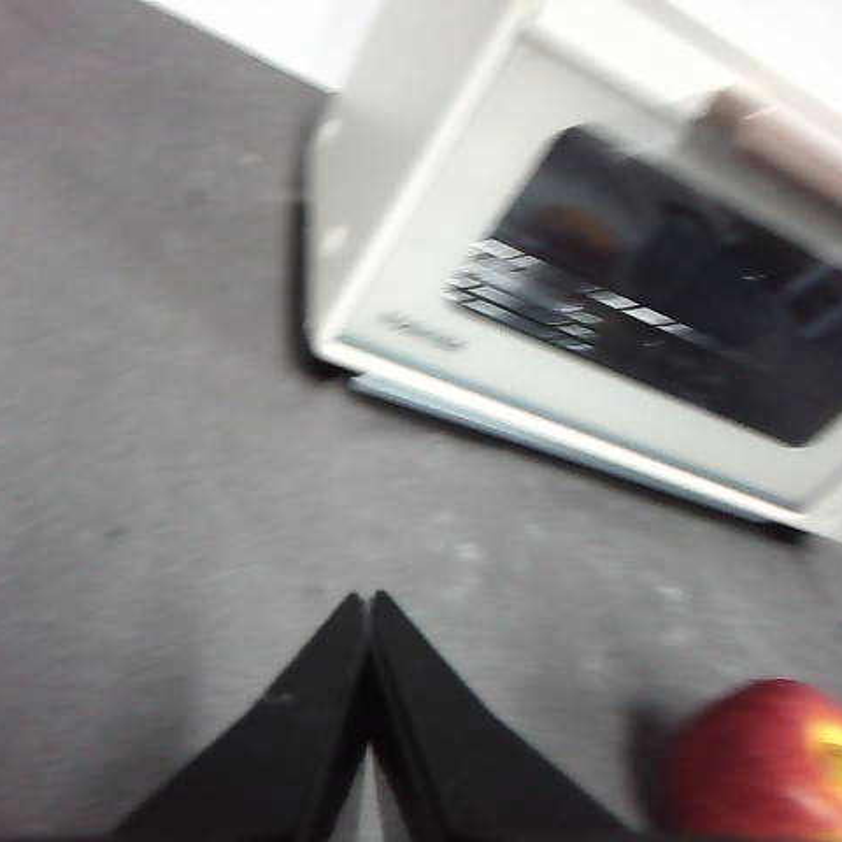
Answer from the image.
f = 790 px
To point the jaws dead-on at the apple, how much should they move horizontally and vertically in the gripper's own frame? 132mm right and 126mm down, roughly.
